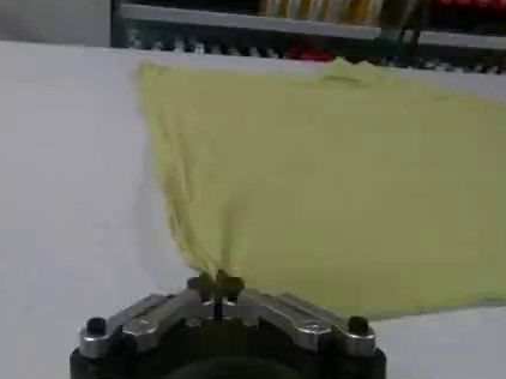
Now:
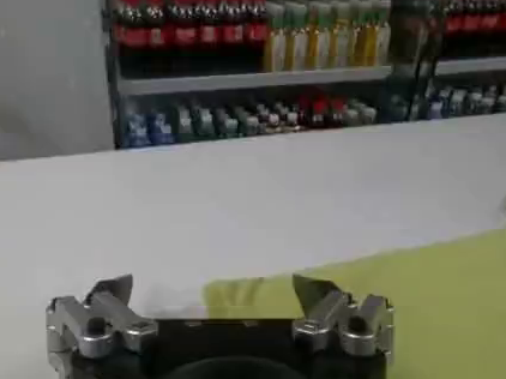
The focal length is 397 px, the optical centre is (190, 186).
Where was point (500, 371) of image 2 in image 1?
[272, 178]
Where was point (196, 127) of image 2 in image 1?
hidden
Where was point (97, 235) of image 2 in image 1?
[63, 92]
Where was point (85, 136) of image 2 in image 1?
hidden
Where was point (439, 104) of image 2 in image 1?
hidden
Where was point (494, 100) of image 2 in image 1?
hidden
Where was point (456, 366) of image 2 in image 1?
[249, 173]
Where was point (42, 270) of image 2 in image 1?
[20, 102]
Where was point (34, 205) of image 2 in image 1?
[22, 70]
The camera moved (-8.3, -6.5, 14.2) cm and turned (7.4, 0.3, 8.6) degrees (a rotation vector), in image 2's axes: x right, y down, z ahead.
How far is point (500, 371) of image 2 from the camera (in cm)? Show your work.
In image 1: (272, 178)
Lens distortion: small
With the camera's turn undone = (272, 178) rotated by (-7.4, -0.3, -8.6) degrees = (272, 217)
Shift in x = 272 − 500 = -228 px
Pixels from centre = 272 − 190 = 82 px
Depth = (focal length × move right − pixels from centre × move ahead) / shift = (397 × (-8.3) − 82 × 14.2) / (-228) = (-3295.1 − 1164.4) / (-228) = -4459.5 / (-228) = 19.6 cm
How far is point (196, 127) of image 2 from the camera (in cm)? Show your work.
In image 1: hidden, so can't triangulate
Depth by eye ≈ 125.7 cm
